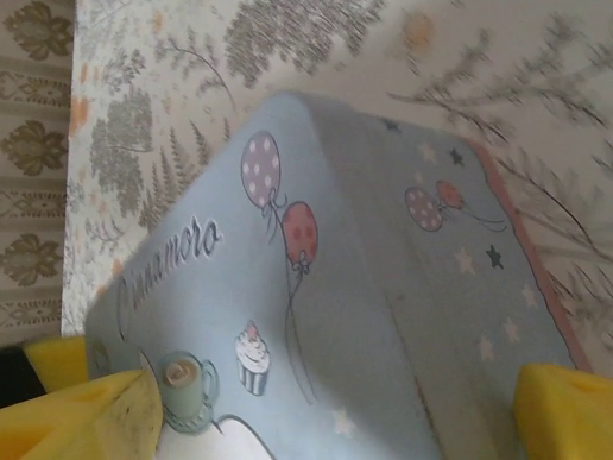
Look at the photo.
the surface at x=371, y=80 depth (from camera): 7 inches
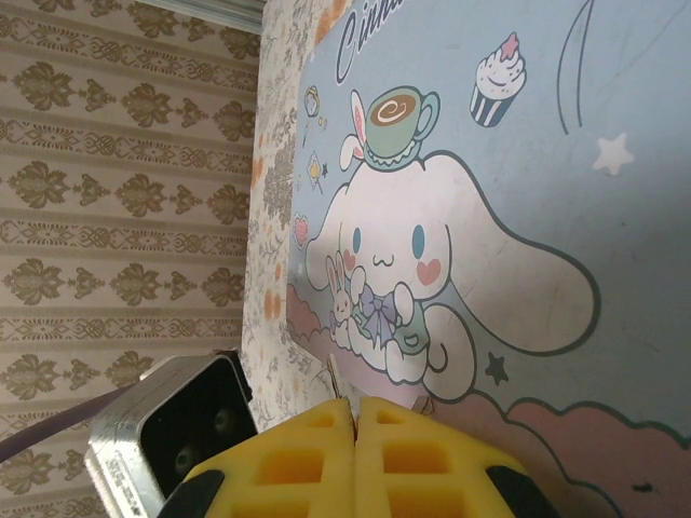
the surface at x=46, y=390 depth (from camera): 25 inches
